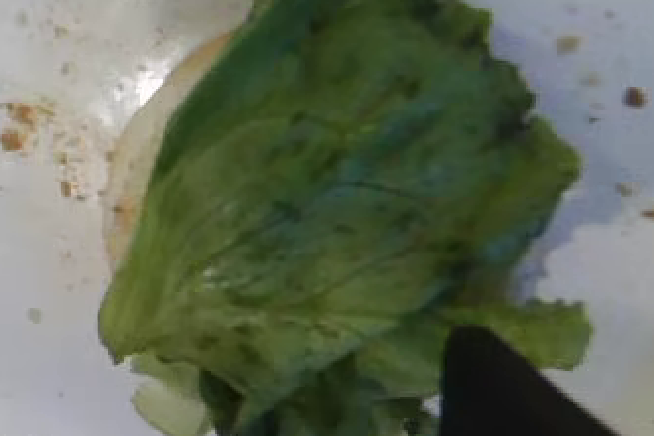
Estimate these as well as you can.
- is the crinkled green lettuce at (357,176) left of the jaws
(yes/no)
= No.
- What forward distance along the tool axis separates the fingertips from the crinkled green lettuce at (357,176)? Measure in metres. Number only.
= 0.051
